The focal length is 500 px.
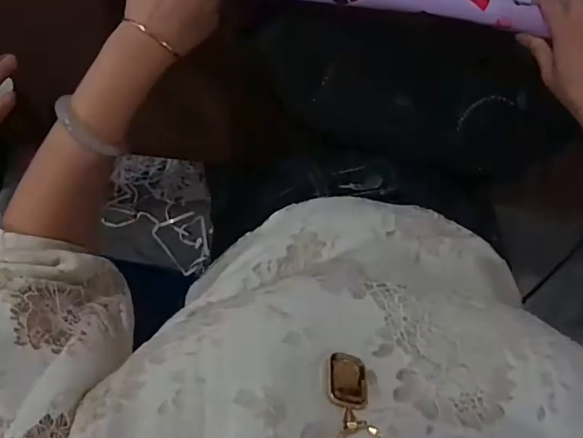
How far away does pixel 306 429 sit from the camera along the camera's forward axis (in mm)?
190

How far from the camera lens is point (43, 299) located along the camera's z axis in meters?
0.287

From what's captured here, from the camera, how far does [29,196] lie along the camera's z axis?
0.316 m

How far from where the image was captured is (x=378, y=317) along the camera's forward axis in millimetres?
238

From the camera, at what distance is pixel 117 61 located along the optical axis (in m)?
0.325

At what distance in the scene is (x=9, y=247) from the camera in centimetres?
30.2

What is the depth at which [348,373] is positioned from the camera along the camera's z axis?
0.216 meters

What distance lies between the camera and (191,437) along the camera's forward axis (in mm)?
183

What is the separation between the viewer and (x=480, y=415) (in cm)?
20.6

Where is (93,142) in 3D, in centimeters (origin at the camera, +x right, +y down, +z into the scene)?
(-13.7, -5.4, 32.7)
